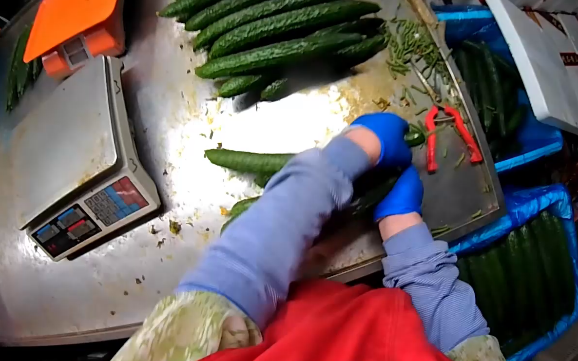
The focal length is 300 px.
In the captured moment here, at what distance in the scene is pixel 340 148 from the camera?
33.0cm

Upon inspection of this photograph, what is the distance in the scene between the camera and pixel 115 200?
460mm

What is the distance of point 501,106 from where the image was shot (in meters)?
0.59

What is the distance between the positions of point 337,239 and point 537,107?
0.55 meters

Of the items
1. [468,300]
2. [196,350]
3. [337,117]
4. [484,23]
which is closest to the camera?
[196,350]

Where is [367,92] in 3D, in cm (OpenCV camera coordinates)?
(13.7, -15.7, 50.3)

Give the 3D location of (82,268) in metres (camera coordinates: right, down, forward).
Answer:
(-0.461, 0.186, 0.522)

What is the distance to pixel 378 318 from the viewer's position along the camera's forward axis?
251mm

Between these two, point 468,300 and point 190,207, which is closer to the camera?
point 468,300

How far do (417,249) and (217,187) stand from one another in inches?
13.36

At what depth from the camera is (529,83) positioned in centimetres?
50.4

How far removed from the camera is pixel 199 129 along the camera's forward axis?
0.52 meters

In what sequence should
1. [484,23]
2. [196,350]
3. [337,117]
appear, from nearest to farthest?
[196,350], [337,117], [484,23]

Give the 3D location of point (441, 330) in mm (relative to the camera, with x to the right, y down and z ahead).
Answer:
(173, 174, 281)

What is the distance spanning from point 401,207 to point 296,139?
0.22 m

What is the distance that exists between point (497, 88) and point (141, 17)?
89.1 centimetres

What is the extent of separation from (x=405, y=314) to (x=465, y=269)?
0.35 metres

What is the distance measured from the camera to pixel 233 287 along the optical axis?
249mm

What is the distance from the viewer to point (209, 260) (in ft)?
0.91

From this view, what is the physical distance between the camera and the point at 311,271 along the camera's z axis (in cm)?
48.1

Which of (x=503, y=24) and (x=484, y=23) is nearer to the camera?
(x=503, y=24)

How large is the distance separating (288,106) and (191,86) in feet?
0.63
